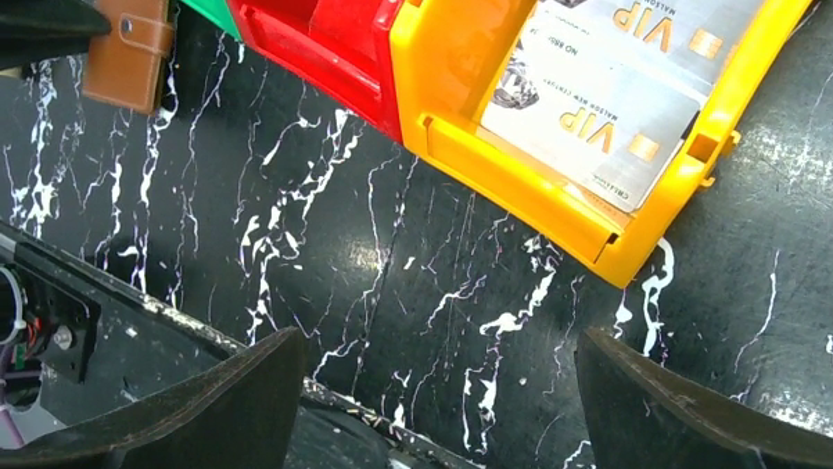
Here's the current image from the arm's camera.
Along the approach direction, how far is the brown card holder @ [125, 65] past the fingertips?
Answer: 26.6 centimeters
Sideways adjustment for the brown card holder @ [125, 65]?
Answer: 22.0 centimeters to the left
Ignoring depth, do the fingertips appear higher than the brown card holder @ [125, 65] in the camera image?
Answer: no
